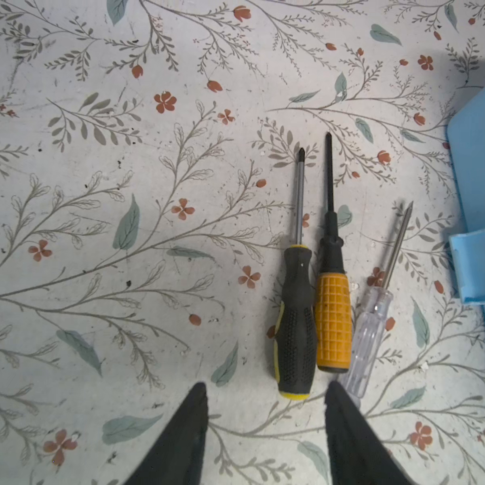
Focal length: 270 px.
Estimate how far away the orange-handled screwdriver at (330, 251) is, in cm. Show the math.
Physical size ≈ 16.0 cm
Edges: (326, 134), (335, 372)
Size in pixels = √((335 − 326)² + (372 − 134)²) = 238 px
Distance = focal length × physical size ÷ size in pixels = 270 × 16.0 ÷ 238 = 18.2 cm
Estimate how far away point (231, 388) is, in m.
0.165
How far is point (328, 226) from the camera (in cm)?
19.0
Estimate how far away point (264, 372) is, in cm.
17.0
